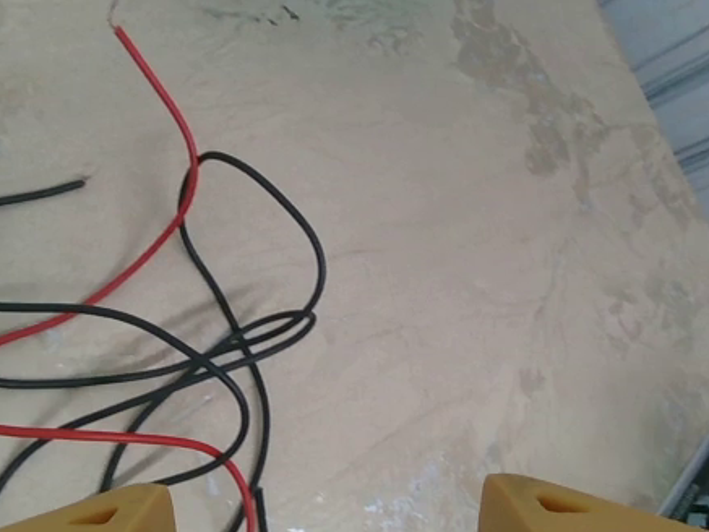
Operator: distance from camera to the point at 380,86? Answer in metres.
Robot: 0.380
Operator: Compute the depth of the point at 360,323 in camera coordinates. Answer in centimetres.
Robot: 32.0
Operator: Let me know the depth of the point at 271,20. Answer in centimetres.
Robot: 34.3
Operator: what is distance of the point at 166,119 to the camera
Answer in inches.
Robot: 11.3
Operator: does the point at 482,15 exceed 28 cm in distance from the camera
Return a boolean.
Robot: true
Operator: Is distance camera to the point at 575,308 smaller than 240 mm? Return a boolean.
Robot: false
